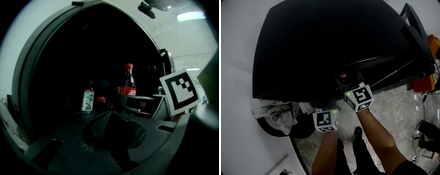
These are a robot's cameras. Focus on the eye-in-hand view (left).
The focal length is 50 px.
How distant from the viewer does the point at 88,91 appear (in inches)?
9.93

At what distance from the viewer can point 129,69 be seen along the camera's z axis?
0.157 m

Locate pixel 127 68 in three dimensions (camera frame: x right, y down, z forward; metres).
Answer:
(0.057, -0.062, 0.159)

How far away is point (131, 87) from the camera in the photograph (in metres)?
0.133

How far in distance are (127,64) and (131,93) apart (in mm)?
94

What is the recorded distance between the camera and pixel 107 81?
361 millimetres

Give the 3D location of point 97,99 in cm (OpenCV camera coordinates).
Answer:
(-7.4, 7.4, 28.9)

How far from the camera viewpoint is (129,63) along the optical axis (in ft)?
0.517

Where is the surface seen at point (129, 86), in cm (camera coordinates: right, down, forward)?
(5.4, -0.3, 13.6)

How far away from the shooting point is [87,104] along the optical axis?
0.796 feet

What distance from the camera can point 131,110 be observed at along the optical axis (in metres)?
0.087

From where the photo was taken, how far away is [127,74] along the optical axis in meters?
0.153

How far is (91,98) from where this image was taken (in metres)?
0.257
